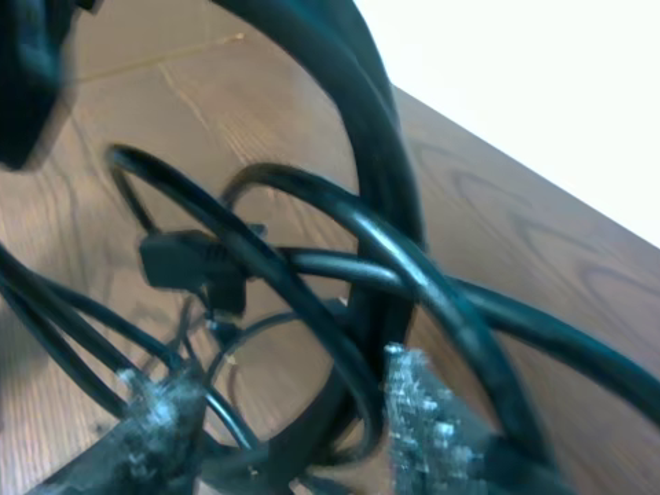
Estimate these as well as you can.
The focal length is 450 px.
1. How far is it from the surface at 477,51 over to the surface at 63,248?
0.638 m
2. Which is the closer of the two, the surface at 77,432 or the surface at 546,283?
The surface at 77,432
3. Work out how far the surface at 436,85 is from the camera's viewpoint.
0.766 m
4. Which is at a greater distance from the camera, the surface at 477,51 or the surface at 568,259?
The surface at 477,51
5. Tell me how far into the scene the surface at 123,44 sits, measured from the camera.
0.834 m
